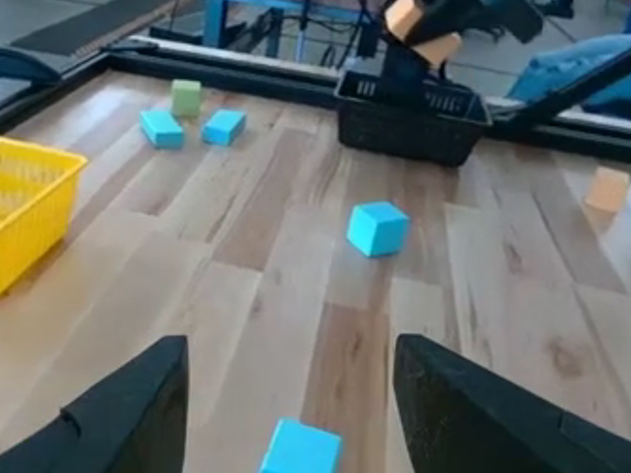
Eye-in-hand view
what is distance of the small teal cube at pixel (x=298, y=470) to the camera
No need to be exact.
253 millimeters
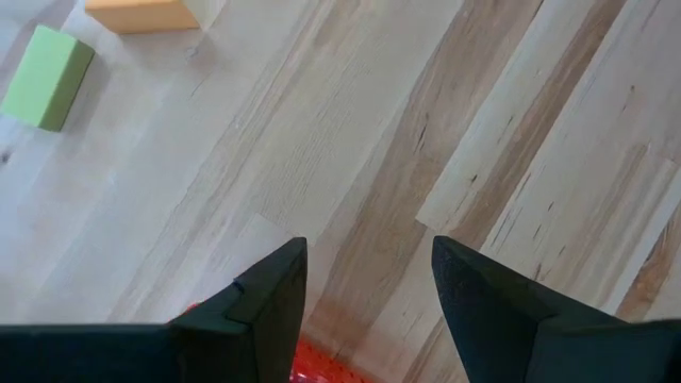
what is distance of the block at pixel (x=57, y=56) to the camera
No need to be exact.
216 millimeters
